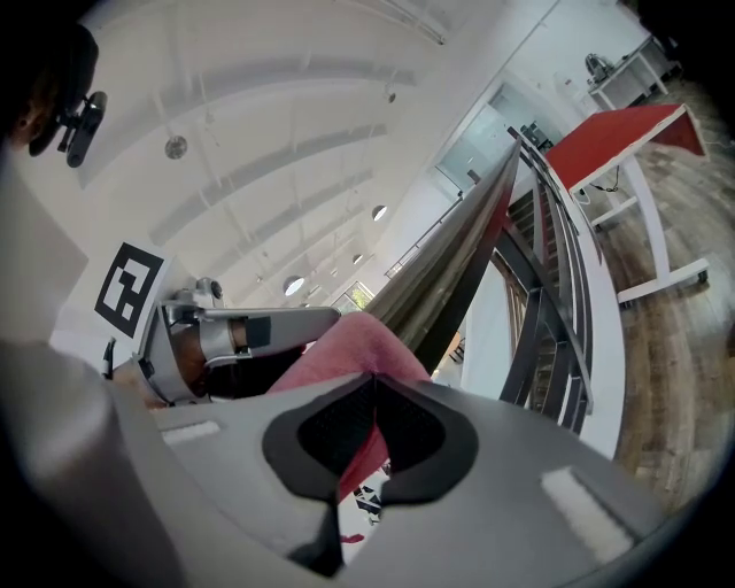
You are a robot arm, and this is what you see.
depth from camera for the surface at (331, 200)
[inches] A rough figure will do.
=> 148 in
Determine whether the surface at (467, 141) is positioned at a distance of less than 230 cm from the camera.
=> no
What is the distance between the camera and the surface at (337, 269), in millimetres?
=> 5944 mm
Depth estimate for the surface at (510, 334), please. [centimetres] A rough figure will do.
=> 196 cm
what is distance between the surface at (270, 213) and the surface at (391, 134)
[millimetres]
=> 3347 mm
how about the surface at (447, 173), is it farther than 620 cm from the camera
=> no
